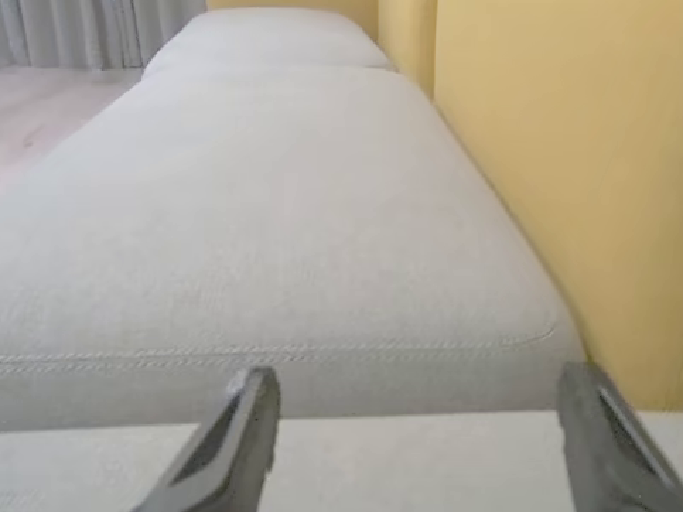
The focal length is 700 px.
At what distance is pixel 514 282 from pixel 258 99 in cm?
61.2

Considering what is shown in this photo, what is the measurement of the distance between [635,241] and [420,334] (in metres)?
0.174

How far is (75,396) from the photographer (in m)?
0.474

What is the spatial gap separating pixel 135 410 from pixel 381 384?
0.166 metres

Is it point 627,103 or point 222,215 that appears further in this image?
point 222,215

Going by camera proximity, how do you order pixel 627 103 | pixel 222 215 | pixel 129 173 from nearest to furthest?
1. pixel 627 103
2. pixel 222 215
3. pixel 129 173

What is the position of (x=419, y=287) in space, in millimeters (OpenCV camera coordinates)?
(60, 25, 534)

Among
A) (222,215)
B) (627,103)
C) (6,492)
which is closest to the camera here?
(6,492)

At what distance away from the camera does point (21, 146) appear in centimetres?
221.7

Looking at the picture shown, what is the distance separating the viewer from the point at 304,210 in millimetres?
644

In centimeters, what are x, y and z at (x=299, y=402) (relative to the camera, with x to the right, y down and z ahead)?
(-2.9, 10.1, 47.8)

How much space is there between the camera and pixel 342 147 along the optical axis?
2.746 feet

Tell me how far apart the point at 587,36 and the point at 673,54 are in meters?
0.151

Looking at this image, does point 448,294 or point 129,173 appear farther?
point 129,173

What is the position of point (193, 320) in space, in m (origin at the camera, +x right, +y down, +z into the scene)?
(-0.104, 0.046, 0.502)

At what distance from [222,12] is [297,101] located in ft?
5.160

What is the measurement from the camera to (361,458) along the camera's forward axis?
1.077ft

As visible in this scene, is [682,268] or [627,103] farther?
[627,103]

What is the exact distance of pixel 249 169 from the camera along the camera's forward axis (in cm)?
74.7

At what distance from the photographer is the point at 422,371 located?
48.4 centimetres

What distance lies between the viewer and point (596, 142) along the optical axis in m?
0.568

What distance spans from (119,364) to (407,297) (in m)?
0.208

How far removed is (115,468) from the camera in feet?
1.054
